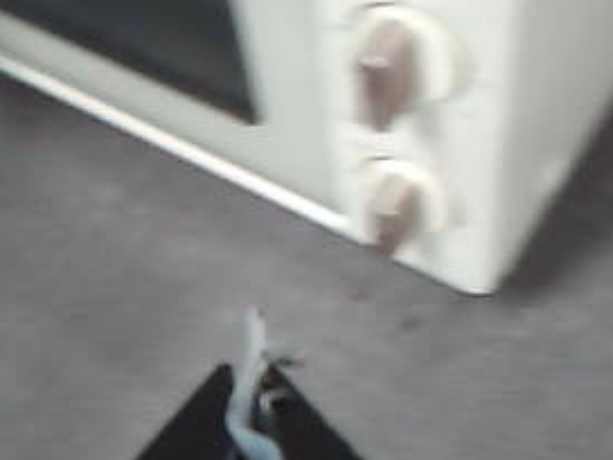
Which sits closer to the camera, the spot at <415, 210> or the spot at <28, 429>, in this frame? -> spot at <415, 210>
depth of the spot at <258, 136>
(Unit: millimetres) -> 395
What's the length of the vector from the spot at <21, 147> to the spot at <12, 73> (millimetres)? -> 37
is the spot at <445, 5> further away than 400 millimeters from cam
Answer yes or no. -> No.
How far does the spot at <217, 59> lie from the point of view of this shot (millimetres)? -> 371
